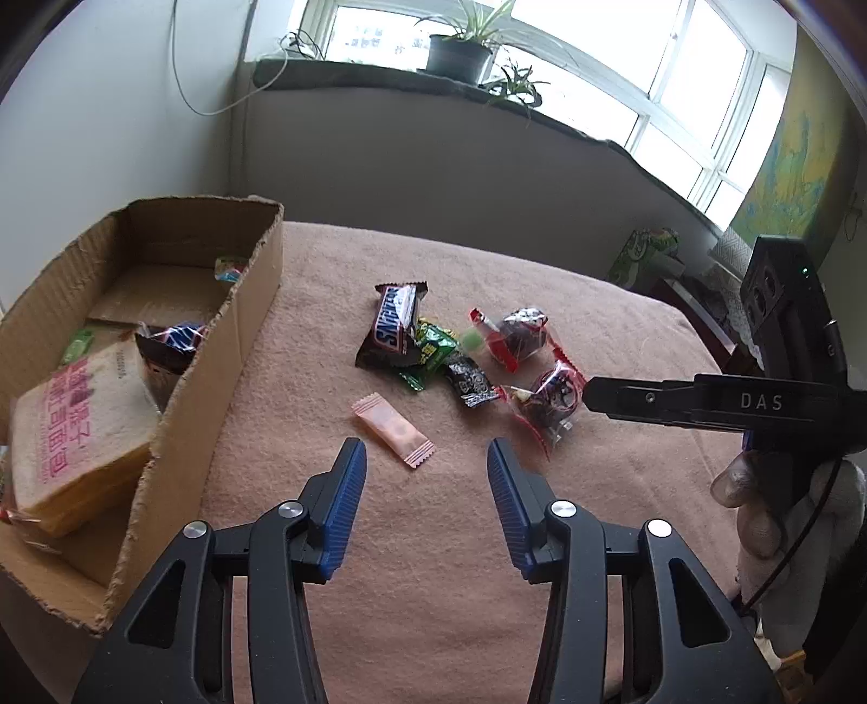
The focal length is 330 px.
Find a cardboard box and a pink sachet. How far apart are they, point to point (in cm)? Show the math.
Cardboard box: at (162, 449), depth ≈ 8.0 cm
Pink sachet: at (393, 428), depth ≈ 18.1 cm
Offset across the image ≈ 6.8 cm
Depth offset = 18.1 - 8.0 = 10.1 cm
Total distance = √(offset across the image² + depth offset²) = √(6.8² + 10.1²) = 12.2 cm
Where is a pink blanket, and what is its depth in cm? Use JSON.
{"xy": [433, 568], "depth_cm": 13.3}
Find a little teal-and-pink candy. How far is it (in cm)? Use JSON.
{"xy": [230, 268], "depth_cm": 19.4}
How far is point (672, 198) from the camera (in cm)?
73.5
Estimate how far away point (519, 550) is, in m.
0.07
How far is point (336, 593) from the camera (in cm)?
11.4
